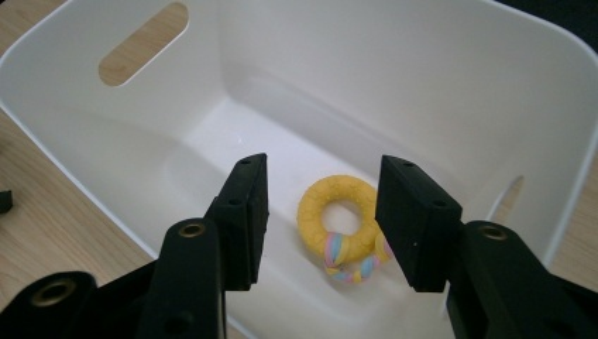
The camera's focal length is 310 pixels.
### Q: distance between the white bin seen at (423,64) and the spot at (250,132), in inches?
6.5

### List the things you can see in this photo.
A white bin, a yellow ring with a pastel striped piece, a black two-fingered gripper and a wood-grain surface are in view.

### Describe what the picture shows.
A black gripper is held open over a white bin on a wood-grain surface, with a yellow ring that has a pink, blue and yellow striped piece lying inside the bin.

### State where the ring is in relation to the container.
The yellow ring is inside the white bin, lying on its bottom.

